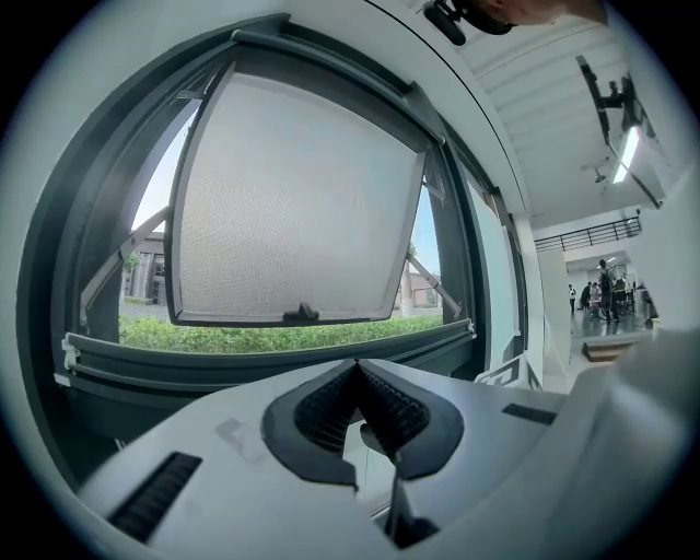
Question: the spot at (418,225) vs the spot at (265,187), which is further away
Answer: The spot at (418,225) is the farther one.

Question: the spot at (374,240) vs the spot at (302,235), which is further away
Answer: The spot at (374,240) is the farther one.

Question: the spot at (241,359) vs the spot at (236,249), which is further away
Answer: The spot at (236,249) is the farther one.

Question: What's the 3D distance the spot at (265,187) to the spot at (418,225)?
Answer: Estimated: 23.0 inches.

Question: Tell me how far into the scene the spot at (242,246) sits, measured from the camera.
Answer: Estimated at 15.9 inches.

